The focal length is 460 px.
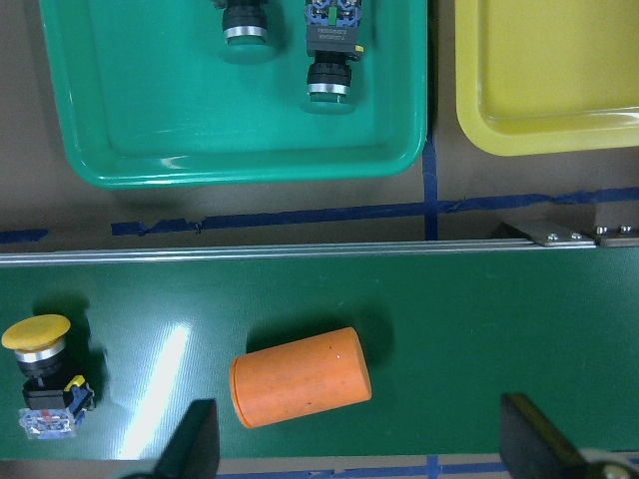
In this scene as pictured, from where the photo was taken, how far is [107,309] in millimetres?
307

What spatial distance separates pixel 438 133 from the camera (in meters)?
0.339

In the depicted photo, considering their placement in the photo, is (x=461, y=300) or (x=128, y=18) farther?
(x=128, y=18)

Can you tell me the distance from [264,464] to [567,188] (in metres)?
0.347

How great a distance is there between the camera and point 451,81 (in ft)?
1.081

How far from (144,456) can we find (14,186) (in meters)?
0.228

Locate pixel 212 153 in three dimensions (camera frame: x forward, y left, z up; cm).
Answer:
(34.5, 8.1, 6.4)

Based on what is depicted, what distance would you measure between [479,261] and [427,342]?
2.51 inches

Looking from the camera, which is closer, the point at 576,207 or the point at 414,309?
the point at 414,309

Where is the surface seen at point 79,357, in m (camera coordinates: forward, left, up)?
(0.316, 0.165, -0.081)

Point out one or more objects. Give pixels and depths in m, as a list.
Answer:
- long dark green conveyor belt (479, 300): 0.299 m
- plain orange cylinder (301, 375): 0.281 m

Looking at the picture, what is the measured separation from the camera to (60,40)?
0.307 meters

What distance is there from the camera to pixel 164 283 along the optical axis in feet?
0.991

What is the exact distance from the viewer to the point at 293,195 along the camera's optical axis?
35.4cm

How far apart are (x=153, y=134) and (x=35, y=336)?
158mm

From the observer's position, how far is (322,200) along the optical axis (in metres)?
0.354

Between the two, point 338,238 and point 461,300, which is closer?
point 461,300

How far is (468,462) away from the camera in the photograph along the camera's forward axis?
1.358ft
